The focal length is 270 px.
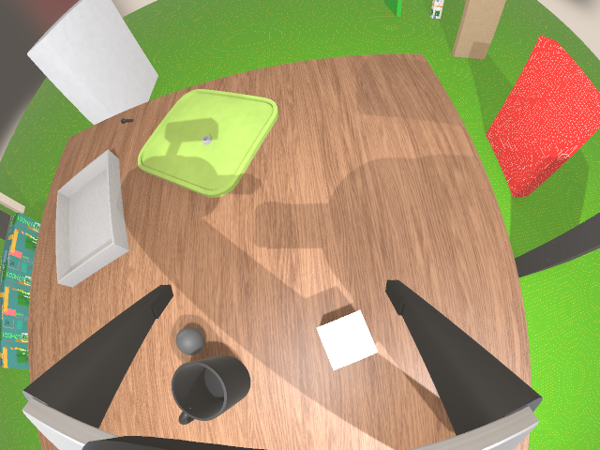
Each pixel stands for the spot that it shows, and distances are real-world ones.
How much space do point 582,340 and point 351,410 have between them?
157.5 centimetres

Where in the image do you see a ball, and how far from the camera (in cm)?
[189, 340], 30.4 cm

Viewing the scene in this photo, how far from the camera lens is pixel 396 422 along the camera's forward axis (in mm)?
268

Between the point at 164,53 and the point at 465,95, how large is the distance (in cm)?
260.9

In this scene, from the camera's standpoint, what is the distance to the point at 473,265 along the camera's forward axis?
0.325 m

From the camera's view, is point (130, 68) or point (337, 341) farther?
point (130, 68)

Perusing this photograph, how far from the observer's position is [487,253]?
0.328 metres

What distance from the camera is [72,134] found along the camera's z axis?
185.1 cm

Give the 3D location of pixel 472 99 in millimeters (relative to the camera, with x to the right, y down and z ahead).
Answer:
(1110, -808, 1368)

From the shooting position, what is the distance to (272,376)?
1.024 ft

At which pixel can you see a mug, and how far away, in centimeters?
[207,389], 30.8 centimeters

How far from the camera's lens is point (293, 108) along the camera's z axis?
0.464 m

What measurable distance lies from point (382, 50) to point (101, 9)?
201.4cm

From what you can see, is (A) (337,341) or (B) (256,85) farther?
(B) (256,85)

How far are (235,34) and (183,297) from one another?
7.950ft

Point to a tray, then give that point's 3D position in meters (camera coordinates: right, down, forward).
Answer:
[227,148], at (-0.126, -0.133, 0.446)

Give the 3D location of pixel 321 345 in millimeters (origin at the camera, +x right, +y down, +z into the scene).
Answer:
(27, 153, 320)

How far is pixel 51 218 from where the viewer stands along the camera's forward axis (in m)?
0.474

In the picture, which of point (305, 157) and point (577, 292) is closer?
point (305, 157)

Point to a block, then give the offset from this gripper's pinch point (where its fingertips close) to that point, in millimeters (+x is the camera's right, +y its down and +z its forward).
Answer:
[347, 340], offset (61, 97, 158)

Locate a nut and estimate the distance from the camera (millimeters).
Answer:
(206, 138), 459 millimeters

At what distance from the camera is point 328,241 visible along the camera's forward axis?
36.8 cm
